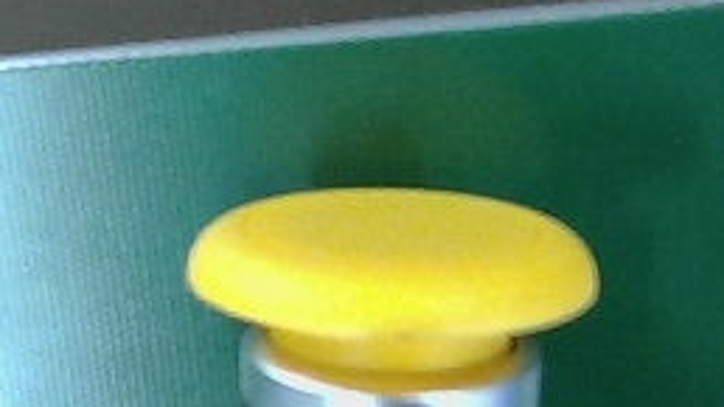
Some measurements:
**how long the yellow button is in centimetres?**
4.3 cm

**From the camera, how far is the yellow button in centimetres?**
13.2 cm

